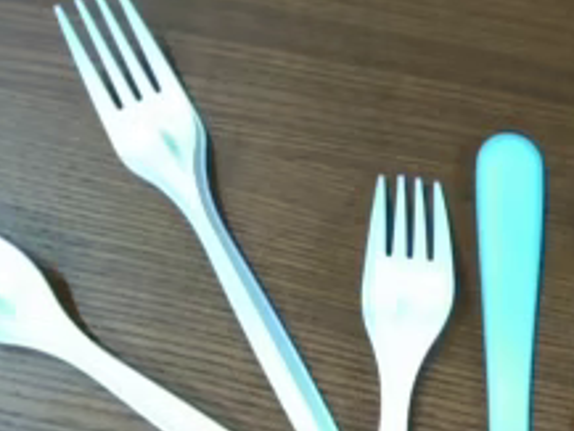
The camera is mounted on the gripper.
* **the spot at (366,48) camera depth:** 11 in
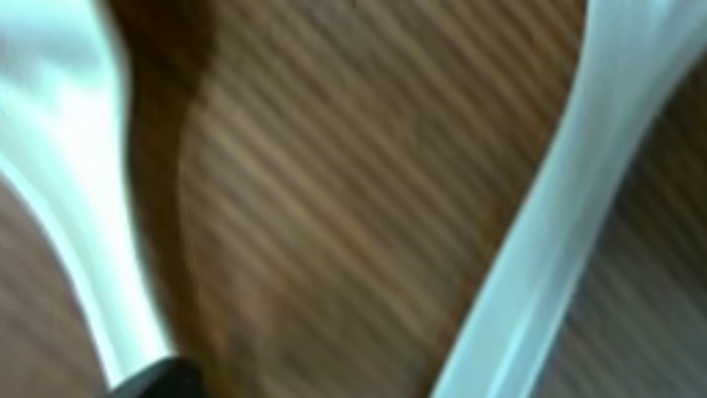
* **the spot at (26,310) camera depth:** 5 in
